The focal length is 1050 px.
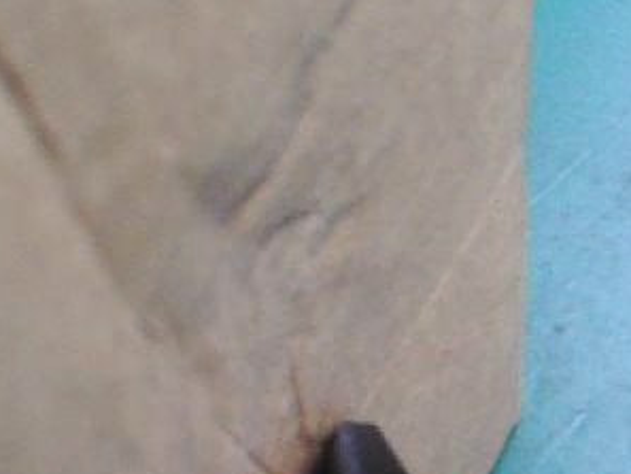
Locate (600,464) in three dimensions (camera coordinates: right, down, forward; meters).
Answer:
(0.054, 0.044, 0.207)

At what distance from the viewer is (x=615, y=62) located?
24.3 centimetres

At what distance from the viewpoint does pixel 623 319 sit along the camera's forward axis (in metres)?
0.22

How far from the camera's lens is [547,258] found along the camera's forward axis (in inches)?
8.92

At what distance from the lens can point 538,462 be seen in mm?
210

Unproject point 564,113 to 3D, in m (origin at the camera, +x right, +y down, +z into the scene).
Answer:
(0.056, -0.028, 0.240)

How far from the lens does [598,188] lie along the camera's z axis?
23.1cm

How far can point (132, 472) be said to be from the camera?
0.07 metres

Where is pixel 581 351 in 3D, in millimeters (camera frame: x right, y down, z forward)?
(53, 23, 217)

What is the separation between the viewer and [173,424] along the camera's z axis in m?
0.08

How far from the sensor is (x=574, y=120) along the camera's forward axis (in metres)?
0.24

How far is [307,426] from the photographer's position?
10.6 cm
